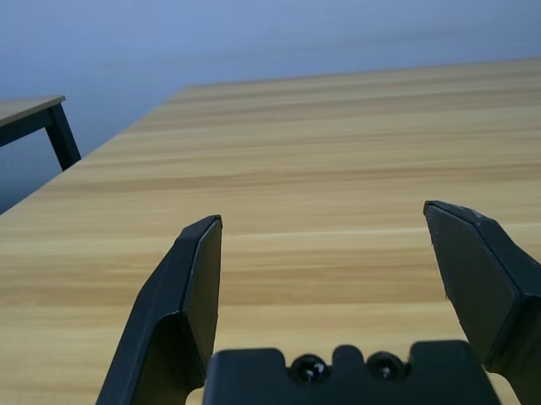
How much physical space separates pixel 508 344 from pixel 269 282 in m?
0.166

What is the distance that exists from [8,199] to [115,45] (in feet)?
2.497

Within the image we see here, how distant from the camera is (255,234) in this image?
0.943 ft

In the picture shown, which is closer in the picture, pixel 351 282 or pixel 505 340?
pixel 505 340

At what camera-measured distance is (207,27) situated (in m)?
0.854

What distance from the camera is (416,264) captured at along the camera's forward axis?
0.768 ft

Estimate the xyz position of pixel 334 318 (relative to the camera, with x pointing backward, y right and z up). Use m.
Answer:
(-0.203, 0.036, -0.066)

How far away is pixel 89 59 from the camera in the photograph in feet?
3.142

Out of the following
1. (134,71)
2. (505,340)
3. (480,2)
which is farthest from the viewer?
(134,71)

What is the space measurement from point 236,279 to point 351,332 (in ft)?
0.277

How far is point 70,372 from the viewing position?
0.191 m

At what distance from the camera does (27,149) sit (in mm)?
1187

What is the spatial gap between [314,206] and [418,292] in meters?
0.123

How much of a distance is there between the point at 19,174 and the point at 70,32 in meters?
0.567

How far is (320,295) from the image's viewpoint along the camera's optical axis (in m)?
0.221

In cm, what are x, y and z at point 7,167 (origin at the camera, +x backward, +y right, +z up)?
(-123.4, -88.0, 11.8)

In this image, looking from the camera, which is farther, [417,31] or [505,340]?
[417,31]

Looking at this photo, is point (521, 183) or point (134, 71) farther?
point (134, 71)

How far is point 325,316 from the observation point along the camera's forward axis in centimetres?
20.5

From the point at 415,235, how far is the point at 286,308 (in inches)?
4.52

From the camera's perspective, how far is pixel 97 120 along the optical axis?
104.6cm

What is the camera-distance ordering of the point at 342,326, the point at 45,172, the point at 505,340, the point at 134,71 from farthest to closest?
the point at 45,172 → the point at 134,71 → the point at 342,326 → the point at 505,340

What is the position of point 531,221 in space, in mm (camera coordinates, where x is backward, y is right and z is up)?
(-260, 192, -14)
